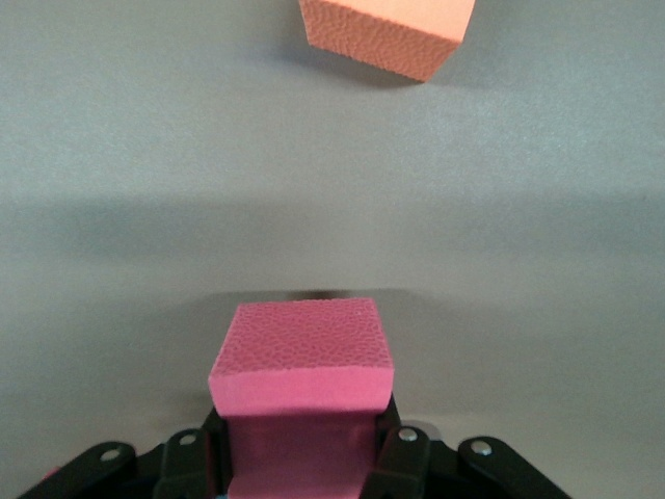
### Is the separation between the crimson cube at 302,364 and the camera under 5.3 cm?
no

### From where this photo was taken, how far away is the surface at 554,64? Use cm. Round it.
~19 cm

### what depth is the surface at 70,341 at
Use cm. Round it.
~22 cm

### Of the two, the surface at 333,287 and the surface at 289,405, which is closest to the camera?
the surface at 289,405

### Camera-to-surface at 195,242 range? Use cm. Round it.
~21 cm

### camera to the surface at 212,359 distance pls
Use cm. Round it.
~22 cm

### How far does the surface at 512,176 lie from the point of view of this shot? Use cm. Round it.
~20 cm

